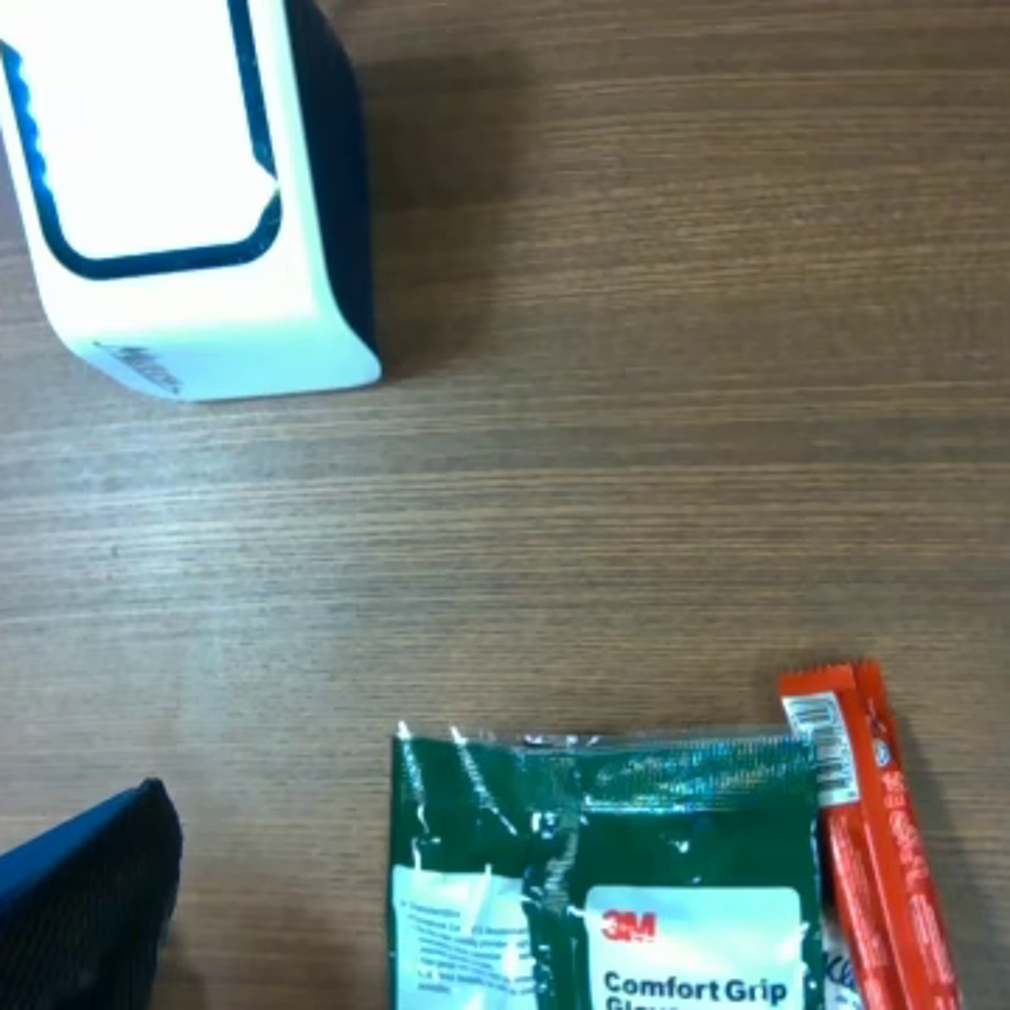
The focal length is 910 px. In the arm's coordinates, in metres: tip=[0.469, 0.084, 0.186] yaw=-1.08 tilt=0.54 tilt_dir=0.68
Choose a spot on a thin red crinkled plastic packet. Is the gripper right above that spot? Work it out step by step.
Thin red crinkled plastic packet: pixel (834, 697)
Spot straight below the gripper: (687, 675)
Gap right in the image ≈ 0.044 m
Gap up in the image ≈ -0.004 m
Image right, in the arm's axes = (cos(yaw), sin(yaw)) = (cos(-1.08), sin(-1.08)) = (0.471, -0.882)
Image up, in the arm's axes = (-sin(yaw), cos(yaw)) = (0.882, 0.471)
Move = gap right · image right + gap up · image up = 0.044 · (0.471, -0.882) + (-0.004) · (0.882, 0.471) = (0.017, -0.041) m
Goal = tip + move = (0.469, 0.084) + (0.017, -0.041) = (0.486, 0.043) m
Length of the move = √(0.017² + (-0.041)²) = 0.044 m
Lined up (within 0.02 m)? 0.044 ≥ 0.02, so no
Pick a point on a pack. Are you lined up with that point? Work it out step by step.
Pack: pixel (604, 859)
Spot straight below the gripper: (687, 675)
Gap right in the image ≈ -0.022 m
Gap up in the image ≈ -0.050 m
Image right, in the arm's axes = (cos(yaw), sin(yaw)) = (cos(-1.08), sin(-1.08)) = (0.471, -0.882)
Image up, in the arm's axes = (-sin(yaw), cos(yaw)) = (0.882, 0.471)
Move = gap right · image right + gap up · image up = -0.022 · (0.471, -0.882) + (-0.050) · (0.882, 0.471) = (-0.054, -0.004) m
Goal = tip + move = (0.469, 0.084) + (-0.054, -0.004) = (0.415, 0.080) m
Length of the move = √((-0.054)² + (-0.004)²) = 0.054 m
Lined up (within 0.02 m)? 0.054 ≥ 0.02, so no
